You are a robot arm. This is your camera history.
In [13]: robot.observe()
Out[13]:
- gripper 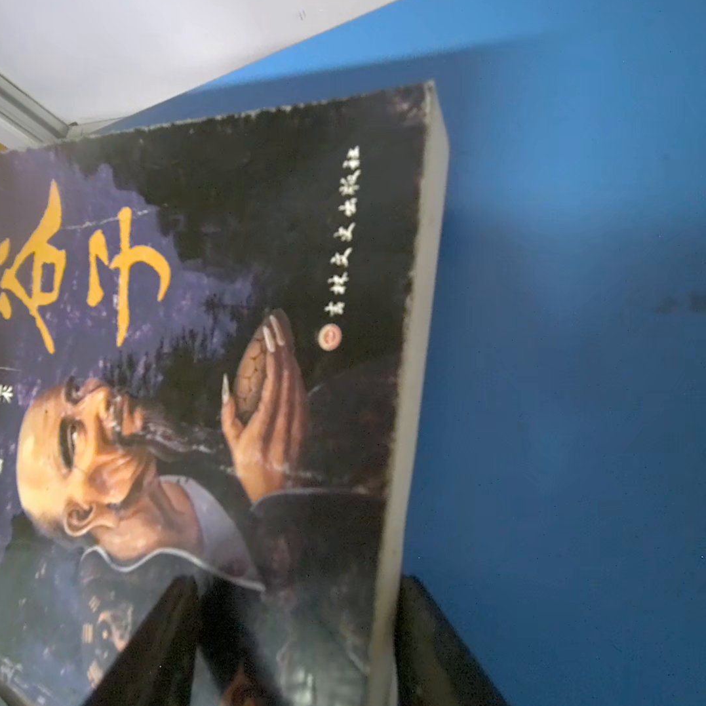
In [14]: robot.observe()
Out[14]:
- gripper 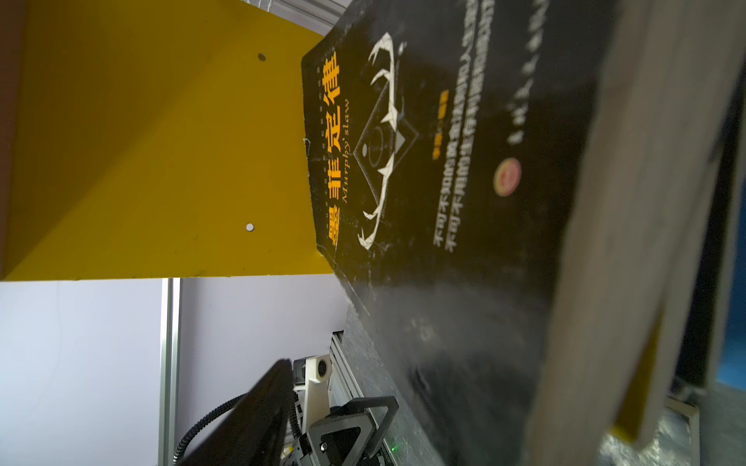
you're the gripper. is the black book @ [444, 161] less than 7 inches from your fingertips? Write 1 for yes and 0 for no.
1

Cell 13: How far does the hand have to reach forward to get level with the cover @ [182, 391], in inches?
Approximately 1 inch.

